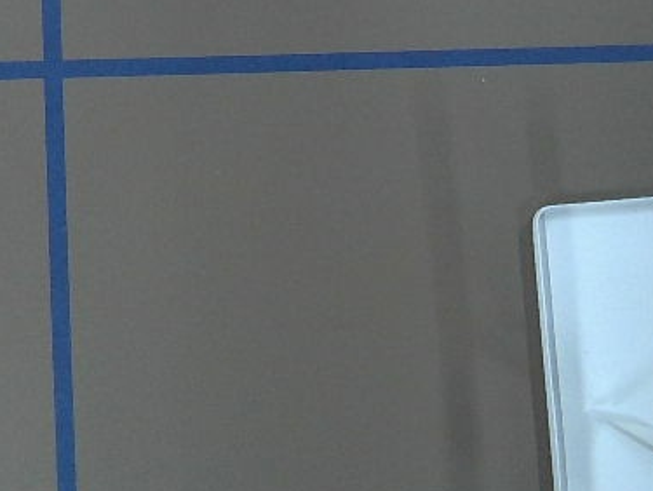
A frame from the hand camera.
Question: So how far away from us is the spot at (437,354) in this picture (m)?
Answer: ~0.469 metres.

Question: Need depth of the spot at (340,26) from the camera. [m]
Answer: ~0.457 metres.

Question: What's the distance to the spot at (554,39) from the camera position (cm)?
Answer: ~46.5 centimetres.

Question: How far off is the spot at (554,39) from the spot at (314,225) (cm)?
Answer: ~17.8 centimetres.

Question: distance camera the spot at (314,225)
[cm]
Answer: ~46.1 centimetres.

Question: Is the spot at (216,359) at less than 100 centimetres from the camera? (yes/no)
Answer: Yes.

